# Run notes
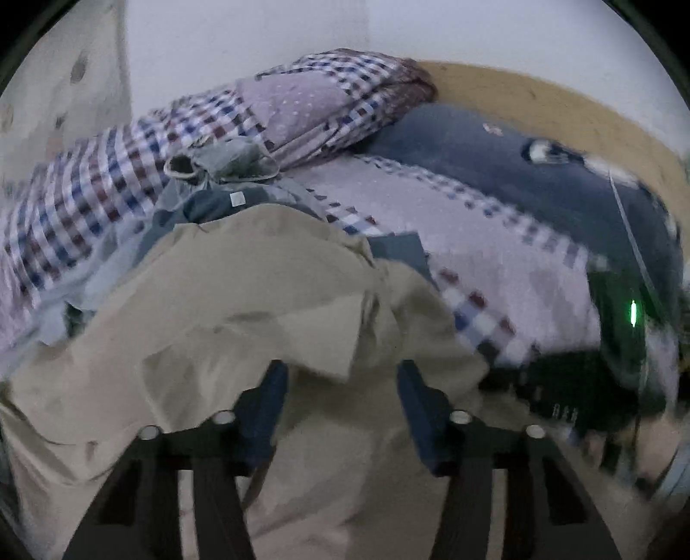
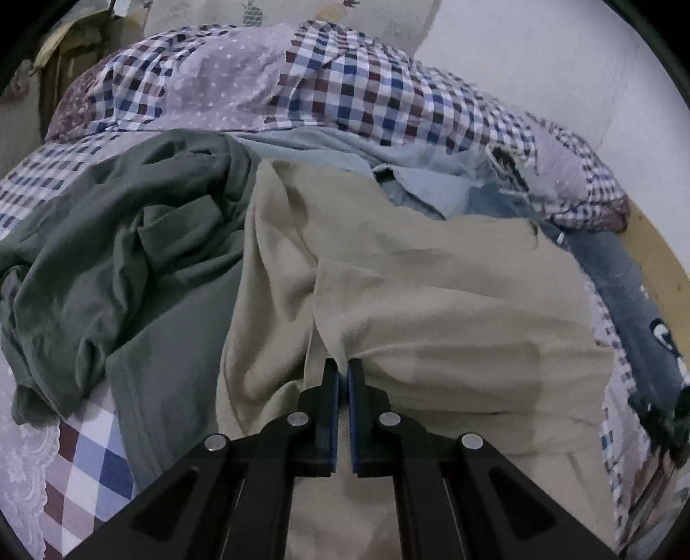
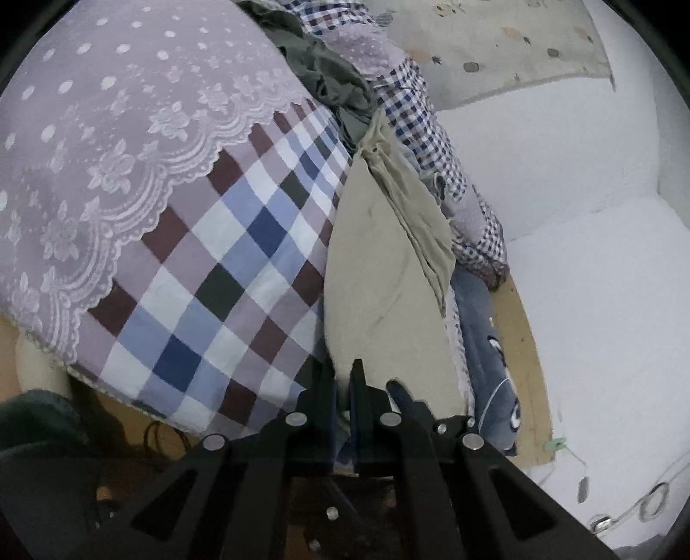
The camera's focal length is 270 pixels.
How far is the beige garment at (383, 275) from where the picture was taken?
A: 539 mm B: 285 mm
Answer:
B
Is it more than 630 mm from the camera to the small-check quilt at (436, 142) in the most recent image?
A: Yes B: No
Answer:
A
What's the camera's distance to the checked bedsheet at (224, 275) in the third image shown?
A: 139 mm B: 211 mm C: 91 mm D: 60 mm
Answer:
A
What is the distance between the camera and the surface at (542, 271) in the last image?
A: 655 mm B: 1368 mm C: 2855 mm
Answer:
B
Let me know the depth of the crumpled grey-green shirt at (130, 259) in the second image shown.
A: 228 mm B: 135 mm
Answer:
B
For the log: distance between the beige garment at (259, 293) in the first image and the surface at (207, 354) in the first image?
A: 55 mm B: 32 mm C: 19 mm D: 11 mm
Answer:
A
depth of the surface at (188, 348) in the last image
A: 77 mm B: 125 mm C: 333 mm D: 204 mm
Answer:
B
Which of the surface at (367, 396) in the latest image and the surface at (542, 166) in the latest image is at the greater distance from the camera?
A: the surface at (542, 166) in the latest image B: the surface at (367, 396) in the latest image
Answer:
A
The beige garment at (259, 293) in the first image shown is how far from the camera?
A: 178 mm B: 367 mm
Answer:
A
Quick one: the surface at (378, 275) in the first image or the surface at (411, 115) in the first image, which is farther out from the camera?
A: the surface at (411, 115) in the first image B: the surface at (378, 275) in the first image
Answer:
A
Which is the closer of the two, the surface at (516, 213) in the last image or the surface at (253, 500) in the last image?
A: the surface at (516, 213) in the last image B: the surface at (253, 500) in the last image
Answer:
B
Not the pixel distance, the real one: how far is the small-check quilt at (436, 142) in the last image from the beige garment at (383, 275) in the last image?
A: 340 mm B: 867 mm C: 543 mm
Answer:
B
